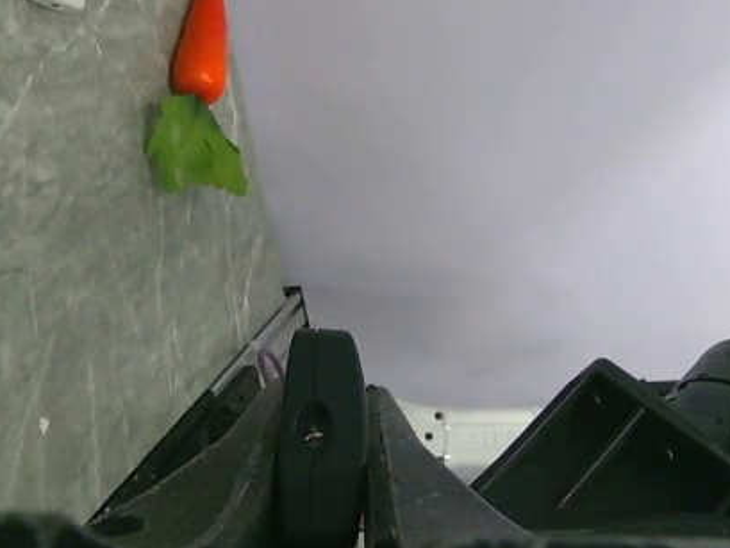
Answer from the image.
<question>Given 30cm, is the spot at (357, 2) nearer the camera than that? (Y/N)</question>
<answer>N.</answer>
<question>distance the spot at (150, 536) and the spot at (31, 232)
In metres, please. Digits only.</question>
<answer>0.385</answer>
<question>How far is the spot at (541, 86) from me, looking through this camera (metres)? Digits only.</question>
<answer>0.727</answer>
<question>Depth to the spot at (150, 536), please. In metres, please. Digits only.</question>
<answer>0.069</answer>
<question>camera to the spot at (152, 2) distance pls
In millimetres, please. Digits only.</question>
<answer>582</answer>
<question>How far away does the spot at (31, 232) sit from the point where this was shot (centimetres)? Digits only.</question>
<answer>40.8</answer>
